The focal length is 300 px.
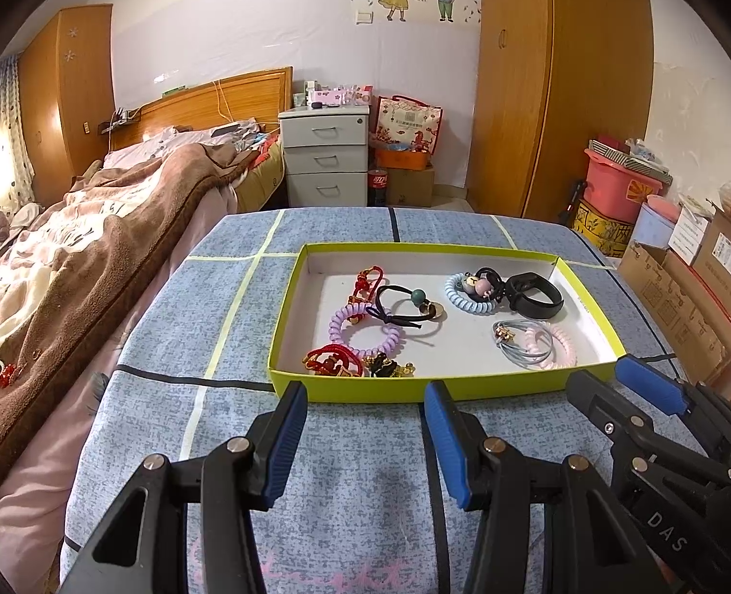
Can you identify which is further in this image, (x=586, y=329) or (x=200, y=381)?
(x=586, y=329)

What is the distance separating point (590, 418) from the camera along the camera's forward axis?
3.81 inches

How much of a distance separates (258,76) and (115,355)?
1.605m

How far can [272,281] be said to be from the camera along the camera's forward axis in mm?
283

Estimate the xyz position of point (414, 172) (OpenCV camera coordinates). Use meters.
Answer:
(0.264, -0.677, 1.495)

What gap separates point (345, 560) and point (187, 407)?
14.5 cm

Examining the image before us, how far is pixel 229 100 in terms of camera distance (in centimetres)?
130.2

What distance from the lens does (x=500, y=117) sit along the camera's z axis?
107.0 cm

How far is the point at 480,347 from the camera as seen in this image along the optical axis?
220 mm

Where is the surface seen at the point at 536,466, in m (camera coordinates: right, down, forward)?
(0.051, 0.049, 0.066)

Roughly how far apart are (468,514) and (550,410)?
0.331 feet

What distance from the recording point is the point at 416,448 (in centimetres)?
16.2

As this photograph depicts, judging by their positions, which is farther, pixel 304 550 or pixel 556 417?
pixel 556 417

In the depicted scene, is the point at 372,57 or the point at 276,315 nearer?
the point at 276,315

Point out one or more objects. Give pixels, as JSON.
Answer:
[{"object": "red charm", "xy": [5, 375]}]

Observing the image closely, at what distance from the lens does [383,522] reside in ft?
0.415

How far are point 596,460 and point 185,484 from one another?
239 millimetres

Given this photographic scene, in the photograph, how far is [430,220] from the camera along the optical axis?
38.2 cm
